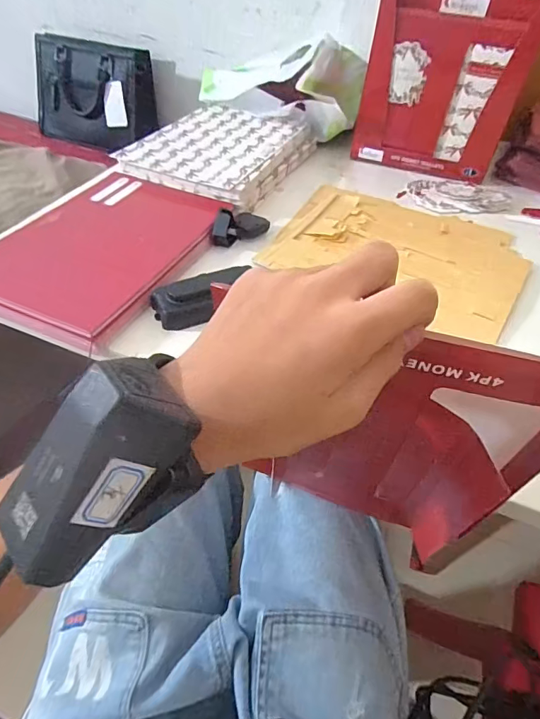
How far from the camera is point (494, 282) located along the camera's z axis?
0.478 m

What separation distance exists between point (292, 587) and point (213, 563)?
0.283ft

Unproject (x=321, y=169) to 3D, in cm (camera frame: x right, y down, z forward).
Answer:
(7.7, -28.6, 67.1)

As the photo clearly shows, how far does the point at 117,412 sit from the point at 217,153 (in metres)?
0.568

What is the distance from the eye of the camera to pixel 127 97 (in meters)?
0.940

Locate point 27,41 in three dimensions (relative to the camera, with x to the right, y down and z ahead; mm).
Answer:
(-564, -741, 1038)

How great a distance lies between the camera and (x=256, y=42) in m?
0.867

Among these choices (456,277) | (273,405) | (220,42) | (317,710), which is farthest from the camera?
(220,42)

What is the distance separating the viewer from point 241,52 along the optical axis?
890mm

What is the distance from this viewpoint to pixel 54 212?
0.510 metres

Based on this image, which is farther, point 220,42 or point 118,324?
point 220,42

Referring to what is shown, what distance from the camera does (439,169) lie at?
67.0cm

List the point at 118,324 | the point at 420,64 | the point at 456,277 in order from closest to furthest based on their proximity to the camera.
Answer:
the point at 118,324 → the point at 456,277 → the point at 420,64

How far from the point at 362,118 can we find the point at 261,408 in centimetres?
63.6

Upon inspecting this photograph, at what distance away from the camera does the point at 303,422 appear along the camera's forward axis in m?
0.170

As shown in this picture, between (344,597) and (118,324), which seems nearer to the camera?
(344,597)

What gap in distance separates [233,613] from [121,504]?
0.278m

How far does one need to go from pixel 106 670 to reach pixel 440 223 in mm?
560

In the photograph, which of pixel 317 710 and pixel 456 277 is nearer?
pixel 317 710

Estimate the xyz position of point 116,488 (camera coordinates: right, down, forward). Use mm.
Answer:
(-44, 37, 128)

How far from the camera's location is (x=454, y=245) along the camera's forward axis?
1.716ft

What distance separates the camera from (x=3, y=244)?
466 mm

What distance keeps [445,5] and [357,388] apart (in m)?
0.620
